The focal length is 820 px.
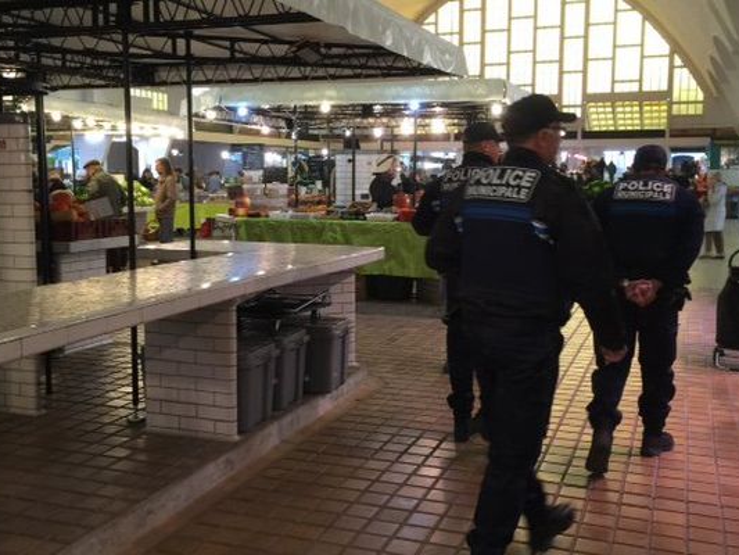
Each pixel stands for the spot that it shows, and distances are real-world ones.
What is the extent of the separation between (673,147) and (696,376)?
95.1 feet

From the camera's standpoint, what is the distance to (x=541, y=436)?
3.09 meters

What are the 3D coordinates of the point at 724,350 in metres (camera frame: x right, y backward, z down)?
(3.04, -6.98, 0.62)

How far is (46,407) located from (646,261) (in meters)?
3.85

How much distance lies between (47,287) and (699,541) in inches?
130

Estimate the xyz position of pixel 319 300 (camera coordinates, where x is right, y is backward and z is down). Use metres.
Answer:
(-0.34, -5.52, 0.15)

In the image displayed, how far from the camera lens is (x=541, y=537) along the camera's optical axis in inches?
139

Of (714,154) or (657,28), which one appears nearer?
(714,154)

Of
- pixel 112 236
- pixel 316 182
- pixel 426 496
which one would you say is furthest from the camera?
pixel 316 182

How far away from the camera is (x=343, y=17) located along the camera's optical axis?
4.82m

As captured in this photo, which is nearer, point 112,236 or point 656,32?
point 112,236

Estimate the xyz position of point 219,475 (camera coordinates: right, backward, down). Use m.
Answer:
(-0.79, -4.35, 1.05)

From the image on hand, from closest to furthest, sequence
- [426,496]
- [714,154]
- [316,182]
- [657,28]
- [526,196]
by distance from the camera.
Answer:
[526,196]
[426,496]
[316,182]
[714,154]
[657,28]

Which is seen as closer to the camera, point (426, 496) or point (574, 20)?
point (426, 496)

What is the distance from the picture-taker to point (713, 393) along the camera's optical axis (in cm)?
623

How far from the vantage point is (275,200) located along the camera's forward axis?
530 inches

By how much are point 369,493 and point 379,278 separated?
6.13m

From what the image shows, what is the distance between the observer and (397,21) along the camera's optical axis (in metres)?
5.86

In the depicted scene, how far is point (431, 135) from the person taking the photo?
28.3 meters

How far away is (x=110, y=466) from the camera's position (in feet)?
14.0

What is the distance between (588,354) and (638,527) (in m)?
3.78

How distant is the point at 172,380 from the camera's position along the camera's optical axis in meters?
4.74

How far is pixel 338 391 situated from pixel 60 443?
1927 millimetres
